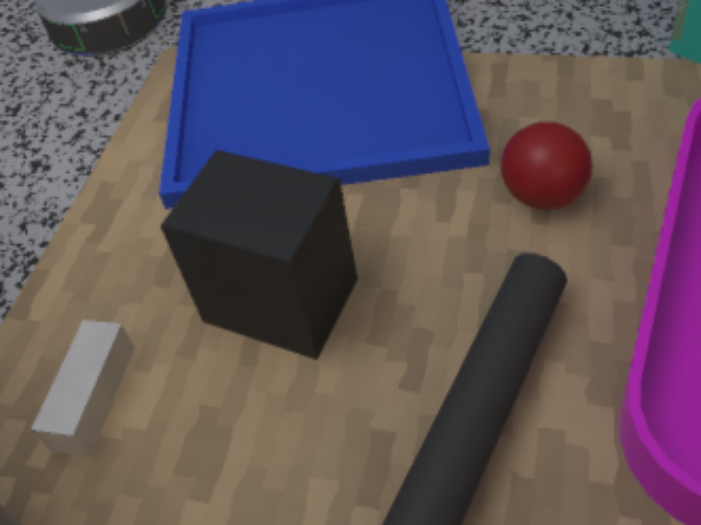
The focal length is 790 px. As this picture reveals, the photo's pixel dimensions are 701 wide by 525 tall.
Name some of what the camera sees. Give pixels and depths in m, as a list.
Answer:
- can (100, 3): 0.497 m
- block (83, 388): 0.336 m

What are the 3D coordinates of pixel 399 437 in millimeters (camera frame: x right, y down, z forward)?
(19, 70, 329)

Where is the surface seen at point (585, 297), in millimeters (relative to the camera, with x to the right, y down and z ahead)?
(105, 15, 360)

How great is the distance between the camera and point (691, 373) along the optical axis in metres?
0.329

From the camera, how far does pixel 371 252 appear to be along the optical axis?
389mm

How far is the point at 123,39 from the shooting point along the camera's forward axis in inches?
20.10

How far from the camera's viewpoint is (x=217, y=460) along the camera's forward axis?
33.2 centimetres

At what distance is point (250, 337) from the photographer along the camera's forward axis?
0.365 metres

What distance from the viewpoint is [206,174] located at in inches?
13.10

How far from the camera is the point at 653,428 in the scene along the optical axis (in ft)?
1.039

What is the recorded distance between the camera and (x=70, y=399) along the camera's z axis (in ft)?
1.095
